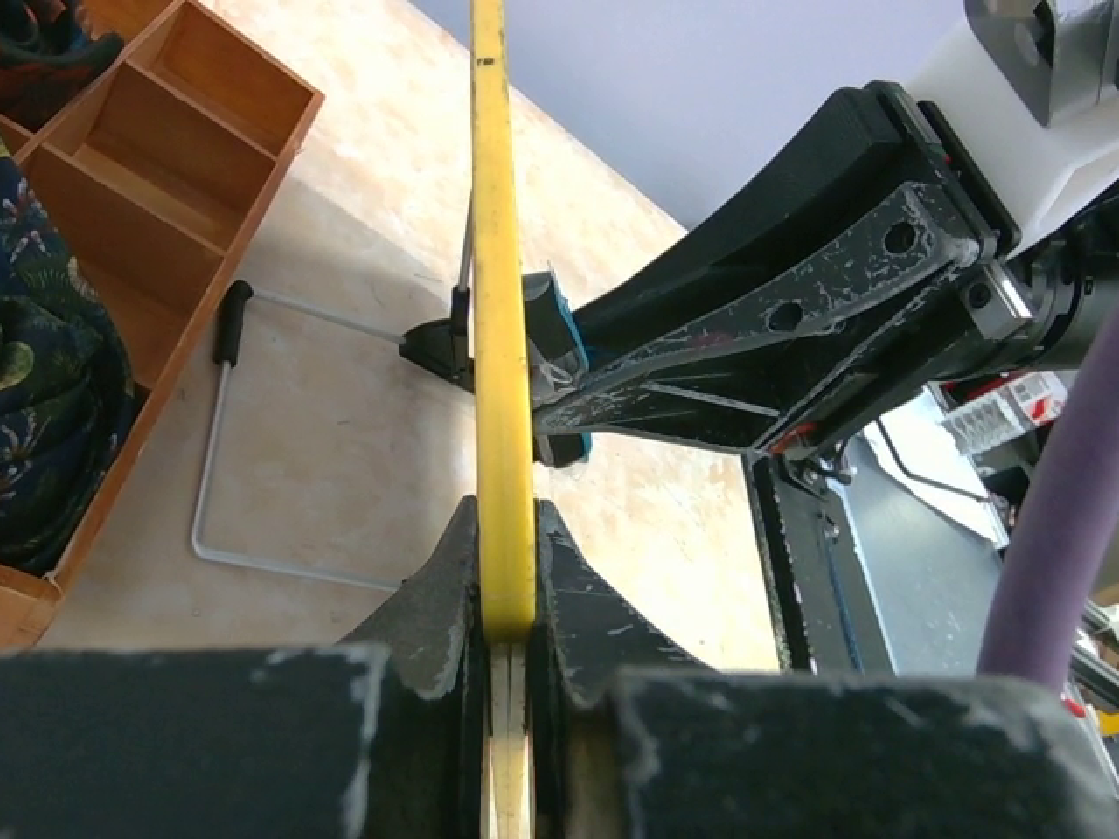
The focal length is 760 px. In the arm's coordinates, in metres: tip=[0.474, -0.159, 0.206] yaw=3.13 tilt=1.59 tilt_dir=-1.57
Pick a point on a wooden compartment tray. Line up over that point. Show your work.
Wooden compartment tray: pixel (156, 165)
Where the gripper would land: (209, 766)
Offset right in the image ≈ -0.108 m
Offset up in the image ≈ 0.280 m
Image right, in the arm's axes = (cos(yaw), sin(yaw)) = (cos(3.13), sin(3.13)) = (-1.000, 0.012)
Image up, in the arm's axes = (-sin(yaw), cos(yaw)) = (-0.012, -1.000)
Move = offset right * image right + offset up * image up = -0.108 * (-1.000, 0.012) + 0.280 * (-0.012, -1.000) = (0.105, -0.281) m
New position = tip + move = (0.474, -0.159) + (0.105, -0.281) = (0.579, -0.440) m
Distance to move = sqrt(0.105^2 + (-0.281)^2) = 0.300 m
Already lined up (within 0.02 m)? 0.300 >= 0.02, so no
